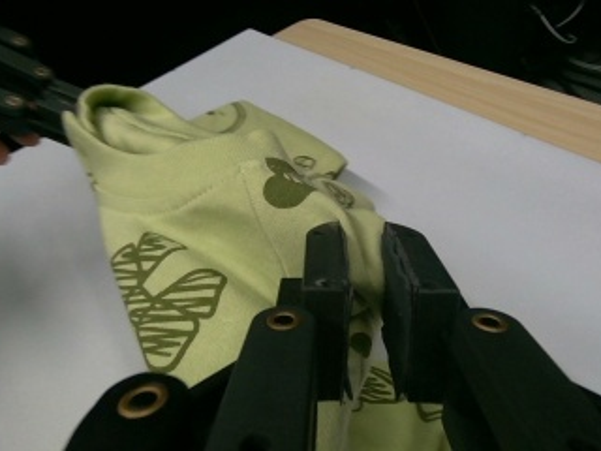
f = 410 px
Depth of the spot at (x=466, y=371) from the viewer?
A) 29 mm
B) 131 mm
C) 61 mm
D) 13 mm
C
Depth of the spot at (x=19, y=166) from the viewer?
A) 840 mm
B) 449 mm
B
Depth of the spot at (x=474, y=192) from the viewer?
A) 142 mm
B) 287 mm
B
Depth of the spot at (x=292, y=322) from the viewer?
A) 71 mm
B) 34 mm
A
